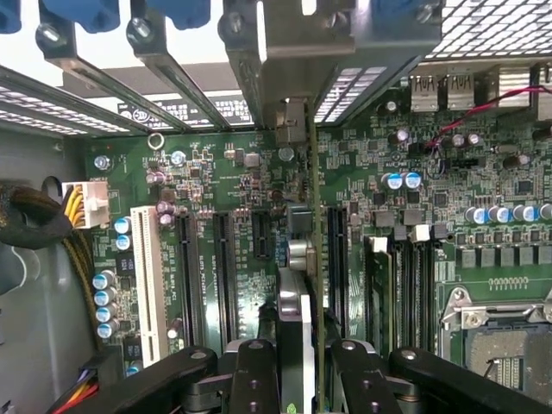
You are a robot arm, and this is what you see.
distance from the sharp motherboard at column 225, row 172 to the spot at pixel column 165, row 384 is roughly 11.8 cm
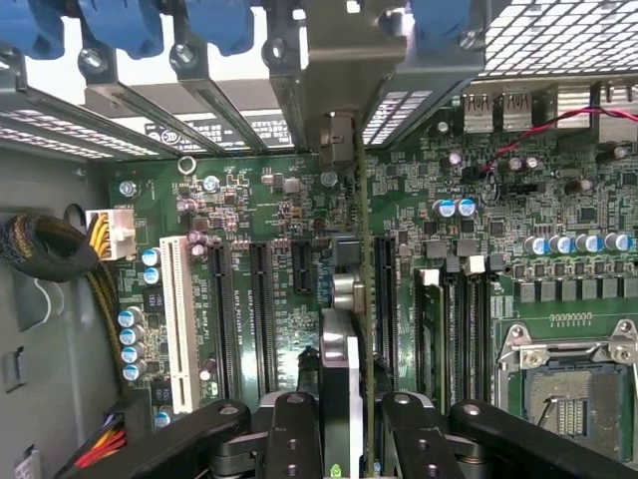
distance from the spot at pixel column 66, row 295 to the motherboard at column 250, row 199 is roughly 9.3 cm
